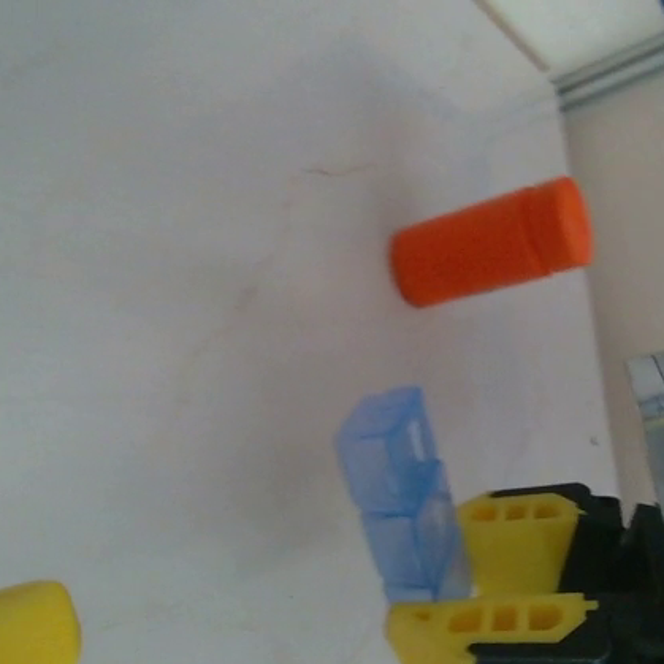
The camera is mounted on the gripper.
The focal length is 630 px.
physical length of the orange bottle: 116 mm
the blue containers max extent: 68 mm
the orange bottle est. width: 49 mm
